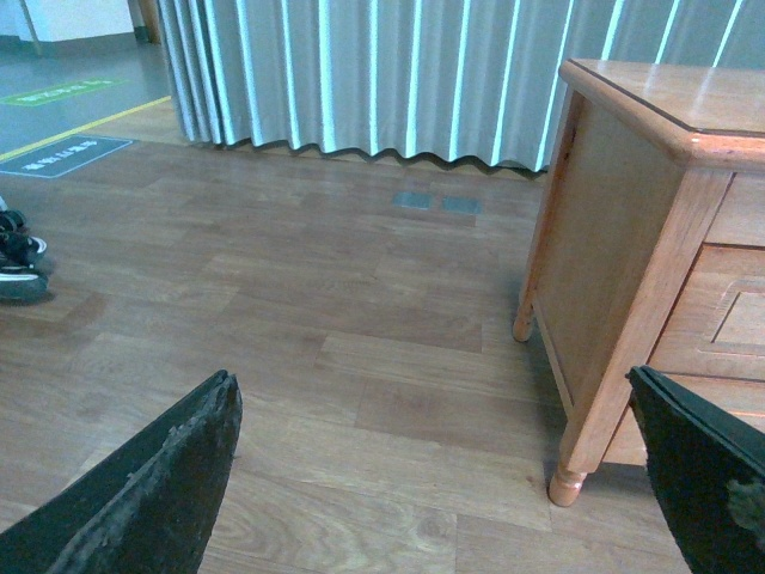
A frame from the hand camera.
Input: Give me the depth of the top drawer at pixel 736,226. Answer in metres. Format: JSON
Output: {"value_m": 0.410}
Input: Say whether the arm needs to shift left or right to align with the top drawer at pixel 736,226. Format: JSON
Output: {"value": "right"}
